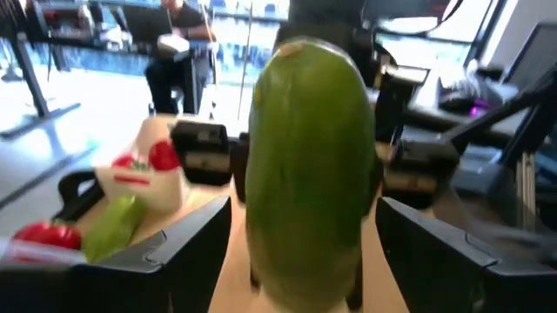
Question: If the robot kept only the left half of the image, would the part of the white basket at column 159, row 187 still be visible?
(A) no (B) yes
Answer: (B) yes

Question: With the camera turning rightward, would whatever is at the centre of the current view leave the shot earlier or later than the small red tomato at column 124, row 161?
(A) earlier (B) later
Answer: (B) later

